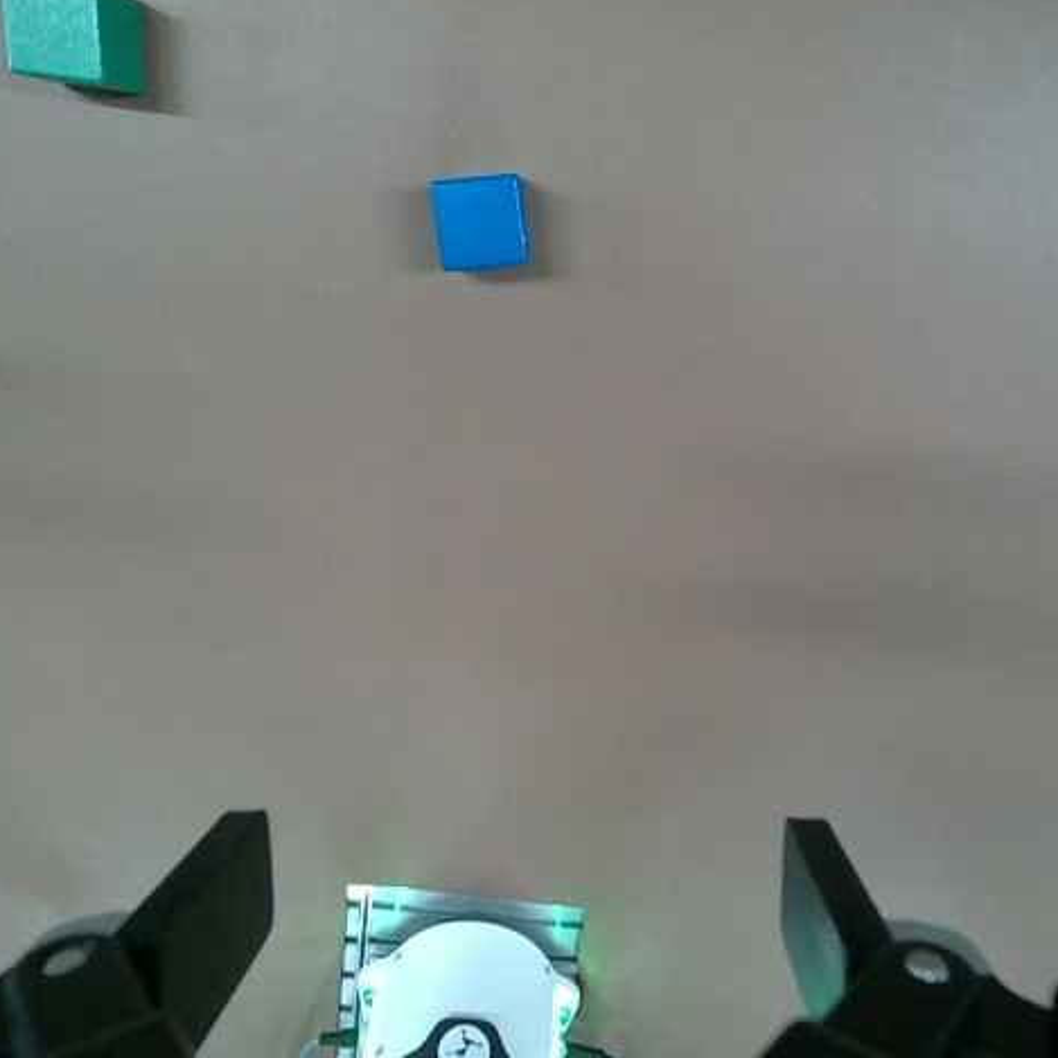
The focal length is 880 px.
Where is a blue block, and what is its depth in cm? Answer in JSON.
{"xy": [481, 217], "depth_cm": 49.4}
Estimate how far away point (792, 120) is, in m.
0.523
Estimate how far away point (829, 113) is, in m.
0.523
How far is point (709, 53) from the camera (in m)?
0.510
